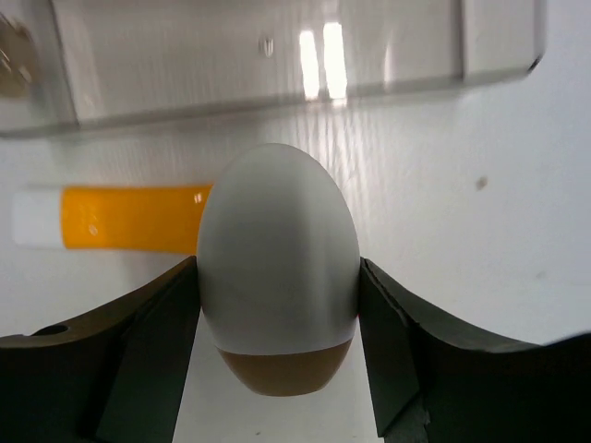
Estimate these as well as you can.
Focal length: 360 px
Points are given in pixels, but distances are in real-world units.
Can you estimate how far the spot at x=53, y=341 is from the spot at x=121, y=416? Approximately 0.026 m.
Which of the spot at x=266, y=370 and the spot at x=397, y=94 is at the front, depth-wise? The spot at x=266, y=370.
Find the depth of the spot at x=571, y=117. Approximately 0.211 m.
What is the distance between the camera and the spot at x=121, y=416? Approximately 0.078 m.
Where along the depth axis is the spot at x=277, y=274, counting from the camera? Approximately 0.124 m.
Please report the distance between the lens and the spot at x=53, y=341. Approximately 0.064 m.
